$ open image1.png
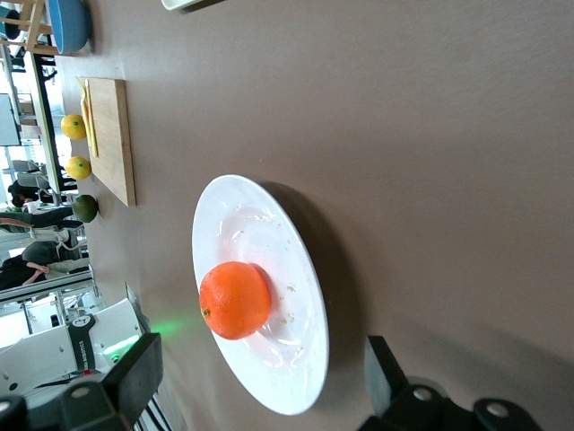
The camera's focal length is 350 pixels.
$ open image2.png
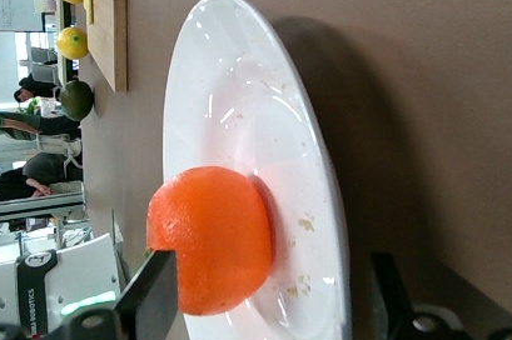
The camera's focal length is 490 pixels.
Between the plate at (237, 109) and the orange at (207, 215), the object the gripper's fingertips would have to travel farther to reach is the plate.
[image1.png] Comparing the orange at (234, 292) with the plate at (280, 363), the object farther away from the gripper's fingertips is the plate.
